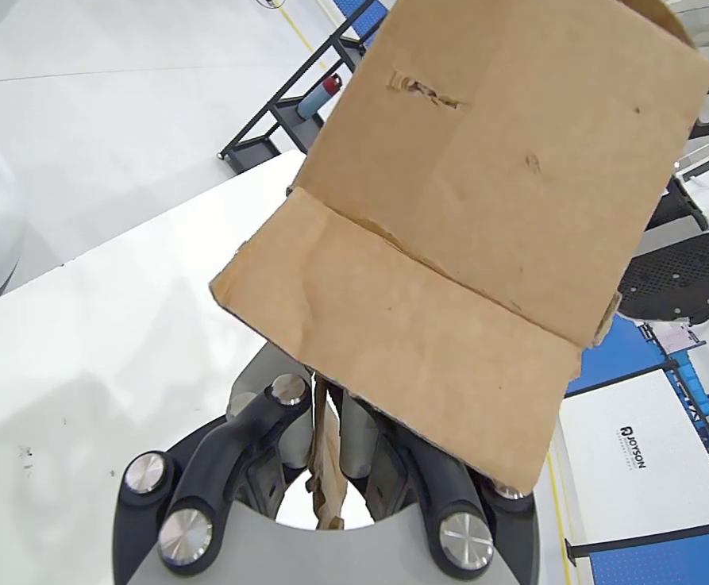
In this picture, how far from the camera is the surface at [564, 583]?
Depth: 89.6 inches.
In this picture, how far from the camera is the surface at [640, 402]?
Depth: 120.3 inches.
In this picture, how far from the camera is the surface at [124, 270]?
Depth: 12.7 inches.
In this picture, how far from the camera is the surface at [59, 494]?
Depth: 9.1 inches.
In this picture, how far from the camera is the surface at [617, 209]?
Depth: 3.3 inches.
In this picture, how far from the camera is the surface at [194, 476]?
Depth: 2.7 inches.
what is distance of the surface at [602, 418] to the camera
About 124.7 inches from the camera.
